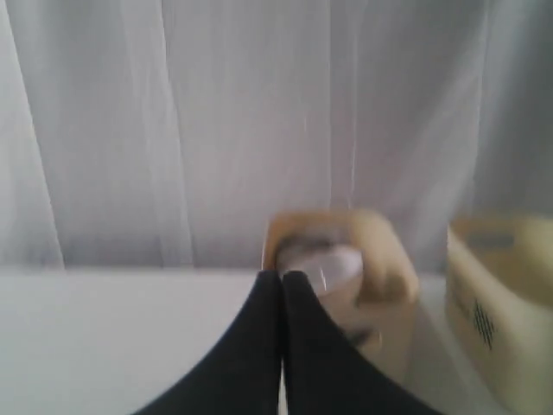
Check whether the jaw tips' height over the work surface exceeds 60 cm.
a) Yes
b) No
b
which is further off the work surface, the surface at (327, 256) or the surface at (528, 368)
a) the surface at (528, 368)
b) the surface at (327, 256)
b
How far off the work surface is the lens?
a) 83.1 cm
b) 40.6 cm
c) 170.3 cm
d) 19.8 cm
b
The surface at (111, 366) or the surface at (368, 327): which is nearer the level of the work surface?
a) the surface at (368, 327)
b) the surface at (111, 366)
b
